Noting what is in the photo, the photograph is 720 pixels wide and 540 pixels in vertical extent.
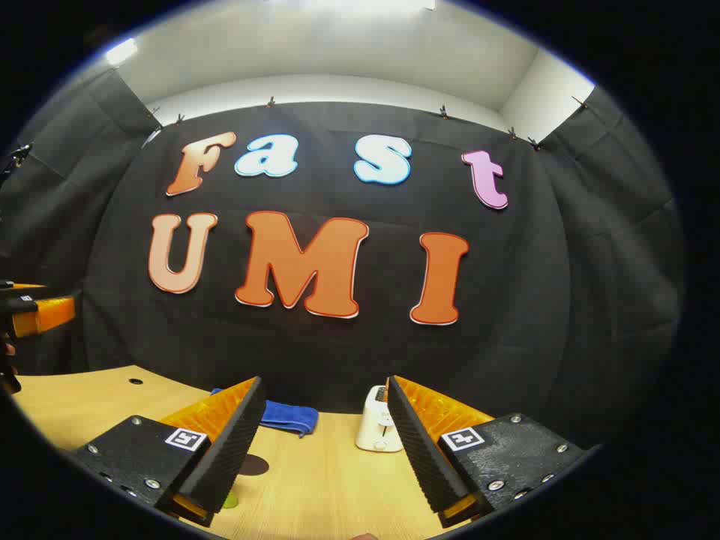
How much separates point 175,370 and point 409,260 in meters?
0.826

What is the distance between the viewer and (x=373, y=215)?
649 mm

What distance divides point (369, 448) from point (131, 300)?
889 mm

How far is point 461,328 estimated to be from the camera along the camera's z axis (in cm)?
60.8

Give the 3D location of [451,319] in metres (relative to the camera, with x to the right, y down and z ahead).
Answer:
(0.250, 0.147, 0.608)

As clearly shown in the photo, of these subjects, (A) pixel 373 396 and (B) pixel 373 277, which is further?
(B) pixel 373 277

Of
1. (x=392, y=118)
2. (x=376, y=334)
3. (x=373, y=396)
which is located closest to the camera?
(x=373, y=396)

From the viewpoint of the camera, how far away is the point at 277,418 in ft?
1.550

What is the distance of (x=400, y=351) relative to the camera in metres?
0.596

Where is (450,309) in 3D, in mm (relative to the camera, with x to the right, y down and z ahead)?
(246, 117, 611)

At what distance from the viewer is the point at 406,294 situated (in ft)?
2.019

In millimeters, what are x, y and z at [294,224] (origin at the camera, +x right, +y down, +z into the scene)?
(-177, -142, 631)

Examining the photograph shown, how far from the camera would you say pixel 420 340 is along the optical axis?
1.970 ft

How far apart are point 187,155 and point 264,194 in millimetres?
490

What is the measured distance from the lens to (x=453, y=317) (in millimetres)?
609

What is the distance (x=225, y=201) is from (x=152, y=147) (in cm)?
73.3

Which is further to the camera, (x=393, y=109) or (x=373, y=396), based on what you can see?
(x=393, y=109)

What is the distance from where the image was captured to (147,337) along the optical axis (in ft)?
1.766

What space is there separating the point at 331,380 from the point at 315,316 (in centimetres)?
21.0

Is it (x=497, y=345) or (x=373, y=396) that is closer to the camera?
(x=373, y=396)

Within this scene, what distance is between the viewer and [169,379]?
53.8 cm

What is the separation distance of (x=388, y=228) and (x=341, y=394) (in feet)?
1.748

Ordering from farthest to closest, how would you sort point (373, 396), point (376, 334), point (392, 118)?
point (392, 118)
point (376, 334)
point (373, 396)
